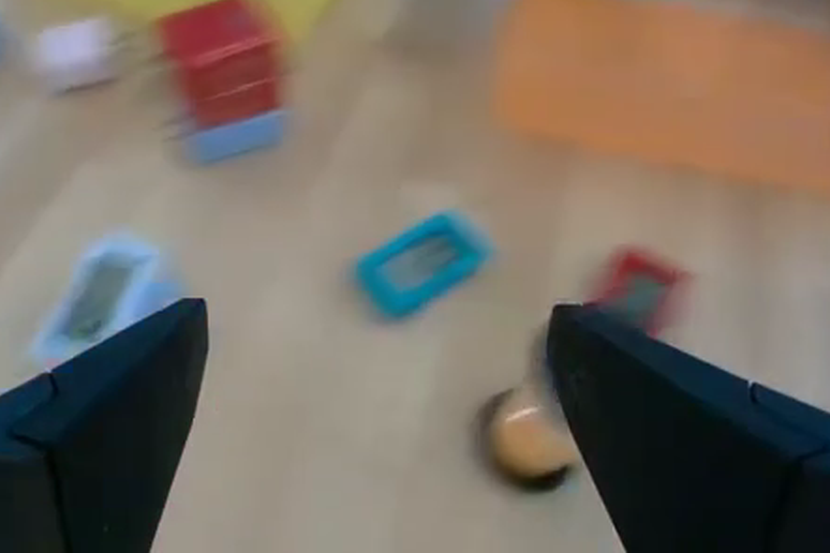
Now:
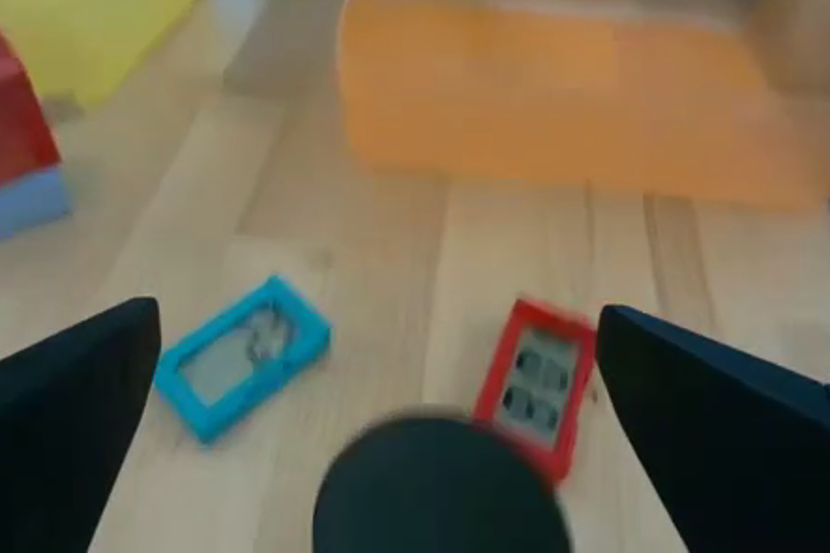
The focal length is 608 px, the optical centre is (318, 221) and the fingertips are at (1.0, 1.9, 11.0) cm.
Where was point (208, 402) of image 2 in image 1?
[400, 290]
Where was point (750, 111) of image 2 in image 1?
[828, 113]
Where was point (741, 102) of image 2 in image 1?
[821, 113]
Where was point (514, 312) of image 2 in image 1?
[619, 257]
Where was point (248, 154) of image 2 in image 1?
[411, 111]
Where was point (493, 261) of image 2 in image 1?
[605, 217]
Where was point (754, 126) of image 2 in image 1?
[829, 126]
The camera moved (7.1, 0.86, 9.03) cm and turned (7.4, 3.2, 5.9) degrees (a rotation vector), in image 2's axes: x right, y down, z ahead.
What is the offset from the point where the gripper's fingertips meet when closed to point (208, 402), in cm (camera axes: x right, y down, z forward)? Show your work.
Match in image 1: (400, 290)
Lens distortion: small
Corrected for the turn = (400, 290) rotated by (-7.4, -3.2, -5.9) degrees = (378, 363)
Disparity in x = 378 - 208 = 170 px
Pixels from centre = 378 - 318 = 60 px
Depth = (focal length × move right - pixels from centre × move ahead) / disparity = (608 × 7.1 - 60 × 9.03) / 170 = (4316.8 - 541.8) / 170 = 3775 / 170 = 22.2 cm
Right of the camera = (x - centre x) × depth / focal length = (208 - 318) × 22.2 / 608 = -4.0 cm
Down from the camera = (y - centre y) × depth / focal length = (402 - 221) × 22.2 / 608 = 6.6 cm
Offset = (right, down, depth) - fingertips = (-4.0, 6.6, 22.2) - (1.0, 1.9, 11.0) = (-5.0, 4.7, 11.2) cm
Would the fingertips close on that exact spot? no
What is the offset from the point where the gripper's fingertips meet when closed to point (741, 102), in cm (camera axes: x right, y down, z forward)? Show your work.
Match in image 1: (821, 113)
Lens distortion: small
Corrected for the turn = (821, 113) rotated by (-7.4, -3.2, -5.9) degrees = (749, 149)
Disparity in y = 149 - 102 = 47 px
Pixels from centre = 149 - 221 = -72 px
Depth = (focal length × move down - pixels from centre × move ahead) / disparity = (608 × 0.86 - (-72) × 9.03) / 47 = (522.88 - (-650.16)) / 47 = 1173.04 / 47 = 25.0 cm
Right of the camera ≈ 17.6 cm
Down from the camera ≈ -4.9 cm
Offset = (right, down, depth) - fingertips = (17.6, -4.9, 25.0) - (1.0, 1.9, 11.0) = (16.6, -6.8, 14.0) cm
Would the fingertips close on that exact spot? no
